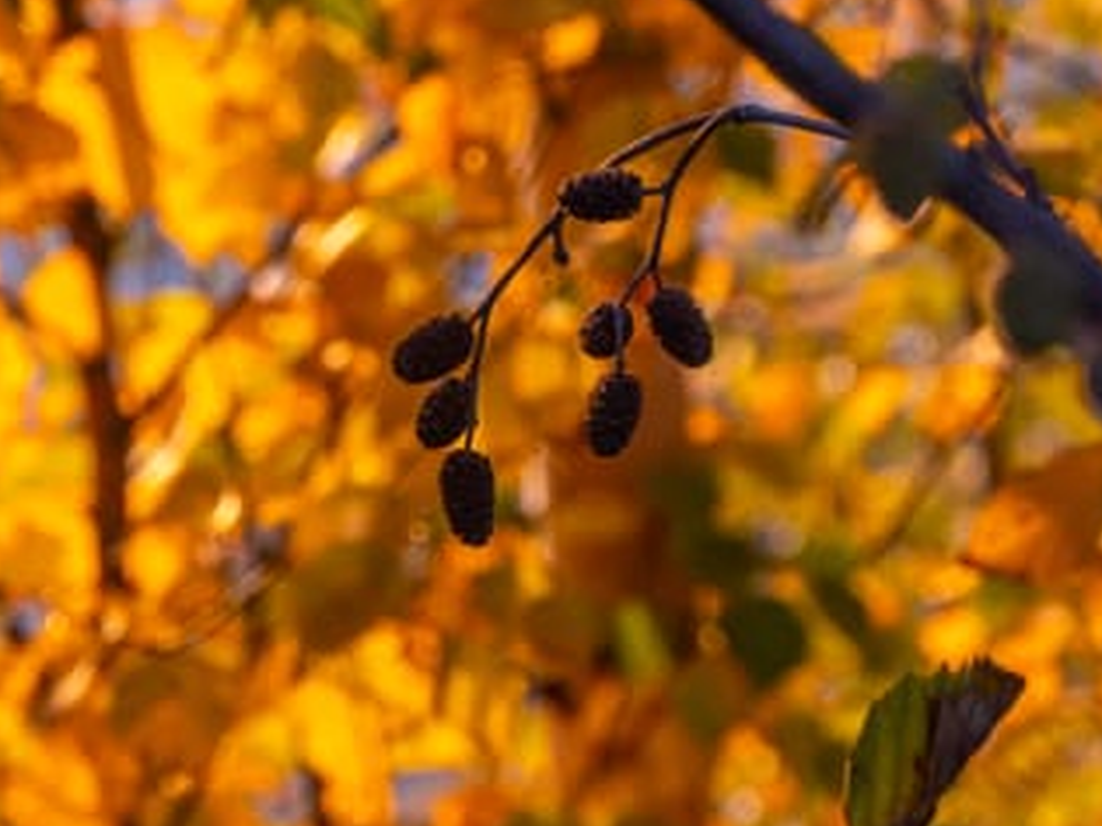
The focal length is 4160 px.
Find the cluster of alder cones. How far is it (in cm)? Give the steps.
Position in the image: (592, 337)
Opposite edges: (439, 474), (648, 190)
Size in pixels = √((648 - 439)² + (474 - 190)²) = 353 px
Real size ≈ 5.1 cm
Distance = focal length × real size / size in pixels = 4160 × 5.1 / 353 = 60.1 cm
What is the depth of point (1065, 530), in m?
0.860
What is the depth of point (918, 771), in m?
0.649
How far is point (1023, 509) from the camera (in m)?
0.863
